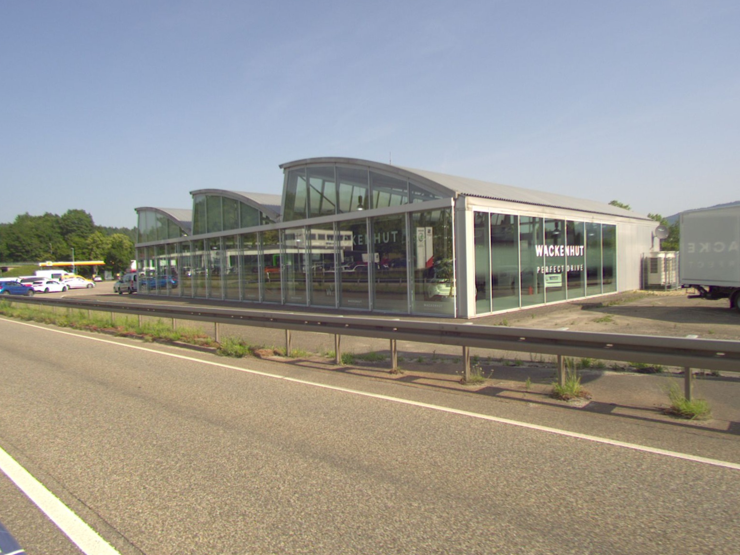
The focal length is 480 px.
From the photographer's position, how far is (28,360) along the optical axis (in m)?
8.97

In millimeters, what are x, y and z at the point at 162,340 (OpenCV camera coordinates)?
(-4898, 1438, 11204)

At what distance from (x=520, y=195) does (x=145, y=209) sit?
27517 millimetres

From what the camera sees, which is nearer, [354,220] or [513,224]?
[513,224]

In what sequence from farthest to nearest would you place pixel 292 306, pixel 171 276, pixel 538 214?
pixel 171 276 > pixel 292 306 > pixel 538 214

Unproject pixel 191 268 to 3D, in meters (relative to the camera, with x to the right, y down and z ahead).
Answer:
(-11.26, -0.55, 30.01)

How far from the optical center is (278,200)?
26632 millimetres

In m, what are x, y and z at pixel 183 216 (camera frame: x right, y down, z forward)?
(-12.98, -4.16, 33.06)

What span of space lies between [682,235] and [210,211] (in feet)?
77.0

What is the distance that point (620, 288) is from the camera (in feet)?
82.9

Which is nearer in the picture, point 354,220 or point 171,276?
point 354,220

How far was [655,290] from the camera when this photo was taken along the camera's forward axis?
2603 cm

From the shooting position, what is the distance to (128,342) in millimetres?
11887

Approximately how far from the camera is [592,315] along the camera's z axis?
1695cm

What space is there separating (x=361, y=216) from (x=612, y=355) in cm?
1397

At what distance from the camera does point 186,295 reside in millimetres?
31048

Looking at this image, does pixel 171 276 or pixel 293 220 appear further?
pixel 171 276

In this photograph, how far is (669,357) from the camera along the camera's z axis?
5062mm

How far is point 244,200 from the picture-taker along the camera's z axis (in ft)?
81.8

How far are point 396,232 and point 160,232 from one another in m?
22.7

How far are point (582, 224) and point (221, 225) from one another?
18.8 metres

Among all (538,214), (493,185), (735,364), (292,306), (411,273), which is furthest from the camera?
(292,306)

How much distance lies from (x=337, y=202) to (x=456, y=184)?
521cm
